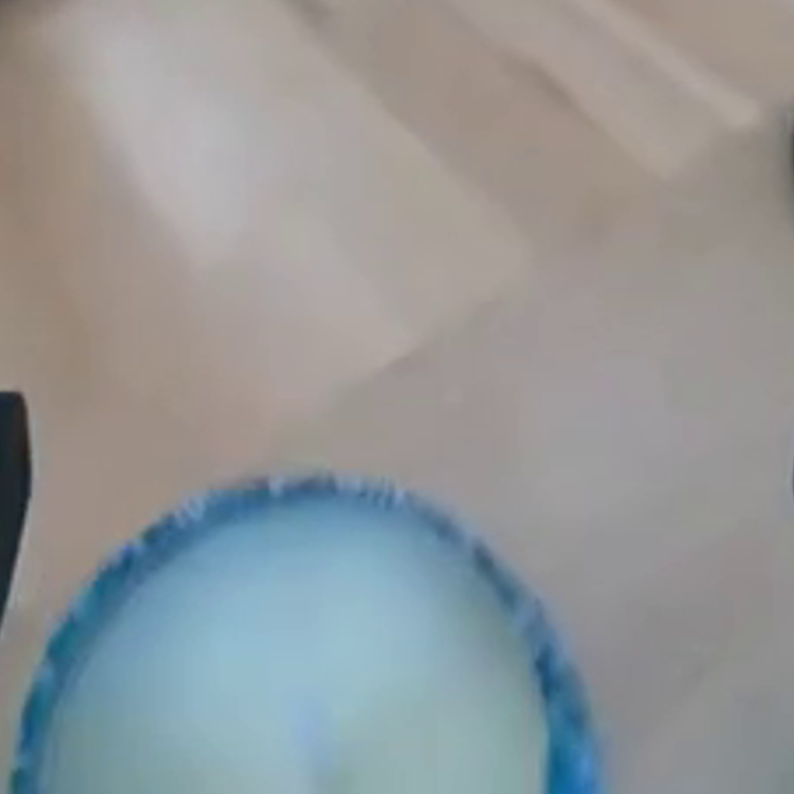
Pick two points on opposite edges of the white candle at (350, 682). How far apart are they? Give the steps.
Actual size ~ 5.9 cm
Edge pixels: (33, 682), (578, 682)
Size in pixels = 578 - 33 = 545 px
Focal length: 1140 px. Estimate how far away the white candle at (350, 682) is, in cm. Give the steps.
Distance from the camera = focal length * actual size / size in pixels = 1140 * 5.9 / 545 = 12.3 cm
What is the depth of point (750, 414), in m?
0.160
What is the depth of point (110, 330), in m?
0.397
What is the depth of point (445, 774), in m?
0.113
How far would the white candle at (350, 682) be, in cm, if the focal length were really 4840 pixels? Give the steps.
Distance from the camera = focal length * actual size / size in pixels = 4840 * 5.9 / 545 = 52.4 cm
